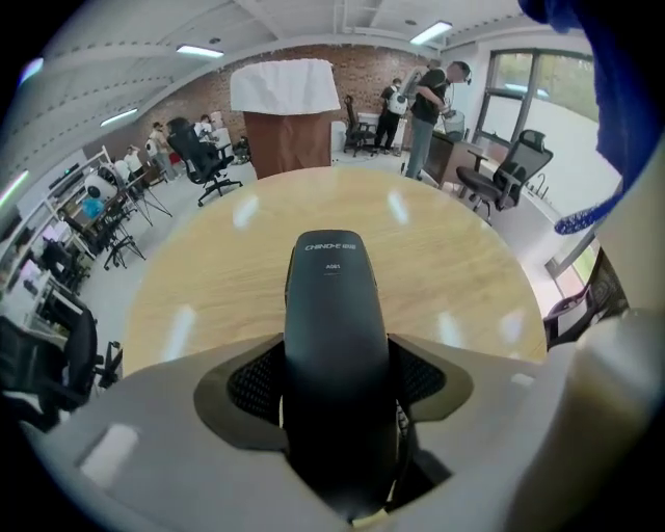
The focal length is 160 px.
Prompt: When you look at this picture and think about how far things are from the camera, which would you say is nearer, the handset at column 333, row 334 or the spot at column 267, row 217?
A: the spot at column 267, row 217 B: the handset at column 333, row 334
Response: B

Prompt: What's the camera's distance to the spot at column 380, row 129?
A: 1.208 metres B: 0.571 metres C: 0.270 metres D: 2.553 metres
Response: D

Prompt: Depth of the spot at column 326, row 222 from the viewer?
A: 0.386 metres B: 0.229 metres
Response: B

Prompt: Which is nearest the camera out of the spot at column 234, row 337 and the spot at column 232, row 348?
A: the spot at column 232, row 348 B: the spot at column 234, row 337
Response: A

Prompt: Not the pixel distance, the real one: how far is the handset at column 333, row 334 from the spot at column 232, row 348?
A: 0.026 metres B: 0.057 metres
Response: B

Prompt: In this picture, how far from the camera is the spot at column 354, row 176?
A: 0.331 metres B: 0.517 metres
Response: A

